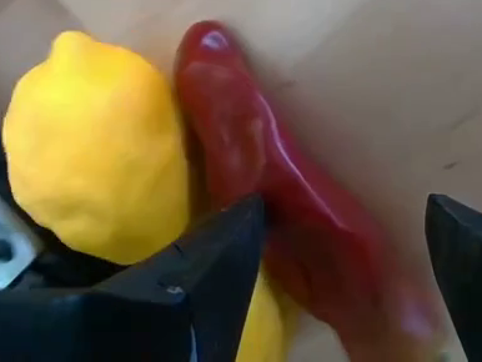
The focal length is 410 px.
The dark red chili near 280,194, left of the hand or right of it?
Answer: Left.
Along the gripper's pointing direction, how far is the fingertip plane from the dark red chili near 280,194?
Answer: 1.1 centimetres.
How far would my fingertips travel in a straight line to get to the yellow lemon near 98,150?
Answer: 6.5 centimetres.
